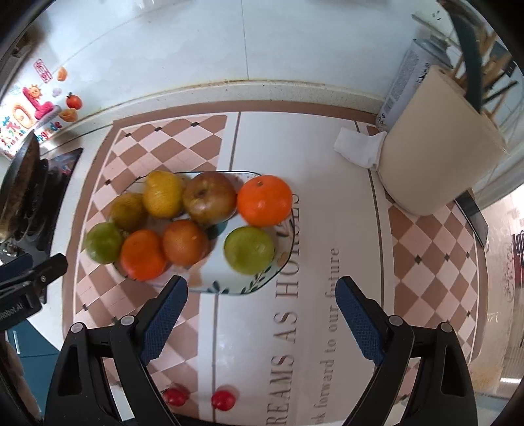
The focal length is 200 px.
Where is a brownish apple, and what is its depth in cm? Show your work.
Pixel: (208, 197)
Opposite edges: (185, 209), (234, 187)
Span in the image = sqrt((234 - 185)**2 + (209 - 187)**2) = 54 px
Real span ~ 6.2 cm
Depth = focal length * real span / span in the image = 200 * 6.2 / 54 = 23.0 cm
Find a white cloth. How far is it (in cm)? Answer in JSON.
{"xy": [356, 147], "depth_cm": 29.5}
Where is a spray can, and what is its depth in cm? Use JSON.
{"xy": [406, 82], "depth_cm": 19.8}
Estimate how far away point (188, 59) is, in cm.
25.7
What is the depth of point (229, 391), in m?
0.196
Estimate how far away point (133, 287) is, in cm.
24.4
